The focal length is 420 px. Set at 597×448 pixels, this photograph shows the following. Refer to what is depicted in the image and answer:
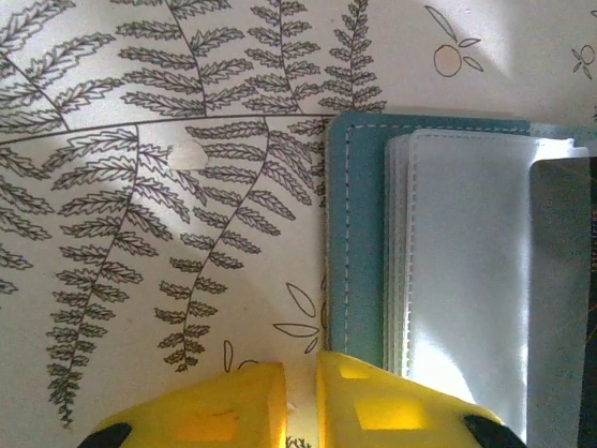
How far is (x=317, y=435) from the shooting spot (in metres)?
0.098

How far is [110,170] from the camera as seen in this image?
0.076 m

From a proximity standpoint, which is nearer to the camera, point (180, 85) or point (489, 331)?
point (180, 85)

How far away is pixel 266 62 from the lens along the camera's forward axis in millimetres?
85

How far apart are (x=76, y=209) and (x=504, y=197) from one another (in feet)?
0.298

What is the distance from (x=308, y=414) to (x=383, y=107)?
73 millimetres

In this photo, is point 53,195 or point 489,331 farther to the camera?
point 489,331

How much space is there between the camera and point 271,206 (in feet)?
0.290

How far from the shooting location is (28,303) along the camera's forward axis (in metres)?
0.072

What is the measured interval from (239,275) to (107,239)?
1.05 inches

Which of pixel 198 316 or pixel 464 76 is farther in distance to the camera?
pixel 464 76

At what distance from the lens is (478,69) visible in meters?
0.107

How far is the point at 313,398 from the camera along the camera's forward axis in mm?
96

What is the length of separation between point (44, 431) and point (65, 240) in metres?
0.035

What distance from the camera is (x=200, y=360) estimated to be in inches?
3.36

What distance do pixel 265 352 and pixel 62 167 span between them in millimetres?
54

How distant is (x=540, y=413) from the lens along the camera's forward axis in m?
0.107

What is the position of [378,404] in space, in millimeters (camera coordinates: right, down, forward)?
(14, 31, 72)

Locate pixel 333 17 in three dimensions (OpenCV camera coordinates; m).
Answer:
(0.008, -0.045, 0.090)

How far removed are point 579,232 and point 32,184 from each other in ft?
0.372

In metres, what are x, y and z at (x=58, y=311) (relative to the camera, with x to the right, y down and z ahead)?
(-0.044, 0.016, 0.074)
